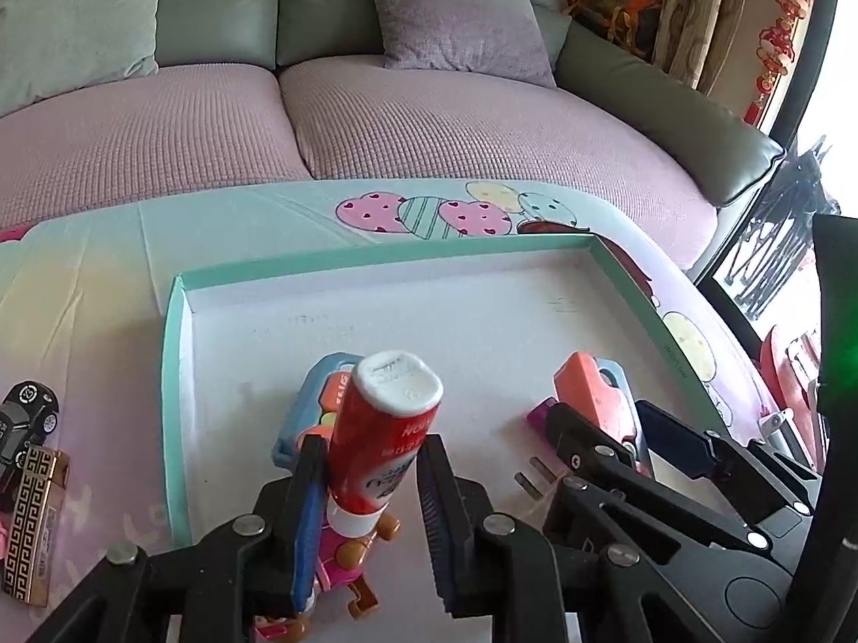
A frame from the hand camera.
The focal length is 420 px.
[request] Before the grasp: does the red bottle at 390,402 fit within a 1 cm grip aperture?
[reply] nope
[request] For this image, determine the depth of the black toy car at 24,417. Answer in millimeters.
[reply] about 155 mm
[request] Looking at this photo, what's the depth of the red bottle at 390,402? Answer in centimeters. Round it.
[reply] about 9 cm
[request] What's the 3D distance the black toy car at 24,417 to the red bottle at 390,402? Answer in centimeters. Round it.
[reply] about 19 cm
